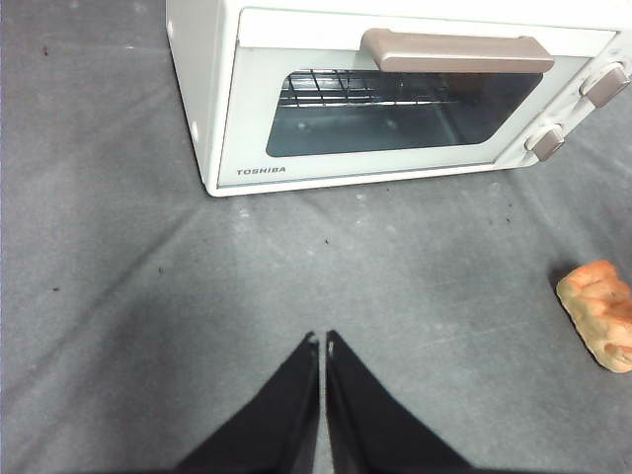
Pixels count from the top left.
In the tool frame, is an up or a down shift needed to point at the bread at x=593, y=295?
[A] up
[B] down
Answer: [B] down
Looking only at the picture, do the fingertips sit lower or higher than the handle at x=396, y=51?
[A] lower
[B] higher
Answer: [A] lower
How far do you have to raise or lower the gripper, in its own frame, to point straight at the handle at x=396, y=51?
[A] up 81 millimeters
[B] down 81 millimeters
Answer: [A] up 81 millimeters
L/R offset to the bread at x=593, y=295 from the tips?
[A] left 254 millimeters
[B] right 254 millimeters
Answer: [B] right 254 millimeters
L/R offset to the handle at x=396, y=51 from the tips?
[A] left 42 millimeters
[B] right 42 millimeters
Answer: [B] right 42 millimeters
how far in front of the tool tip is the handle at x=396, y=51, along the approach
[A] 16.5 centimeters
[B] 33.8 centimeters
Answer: [A] 16.5 centimeters
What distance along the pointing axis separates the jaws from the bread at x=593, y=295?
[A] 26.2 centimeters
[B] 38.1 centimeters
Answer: [A] 26.2 centimeters
